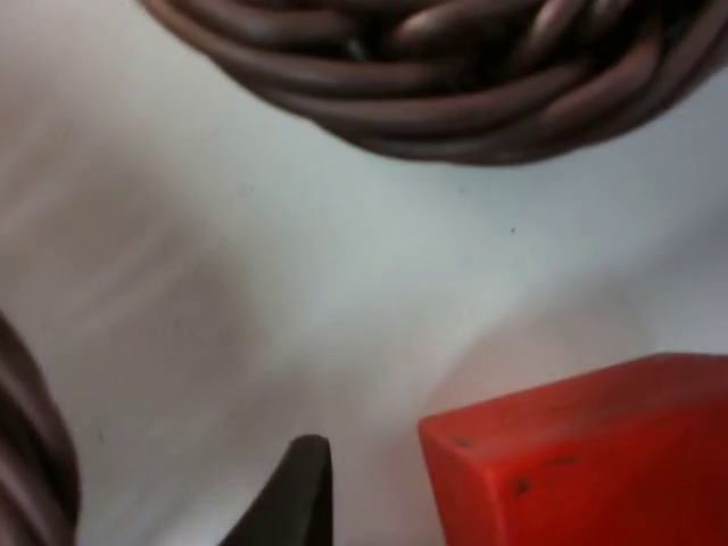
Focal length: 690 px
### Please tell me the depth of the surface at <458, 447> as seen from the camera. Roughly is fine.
10 centimeters

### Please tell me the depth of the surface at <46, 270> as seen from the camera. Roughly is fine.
12 centimeters

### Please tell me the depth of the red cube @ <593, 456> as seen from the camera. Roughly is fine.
8 centimeters

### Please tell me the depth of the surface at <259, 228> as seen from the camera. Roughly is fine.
13 centimeters

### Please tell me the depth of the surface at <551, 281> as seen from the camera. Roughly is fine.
13 centimeters

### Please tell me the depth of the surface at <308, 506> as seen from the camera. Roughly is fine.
9 centimeters

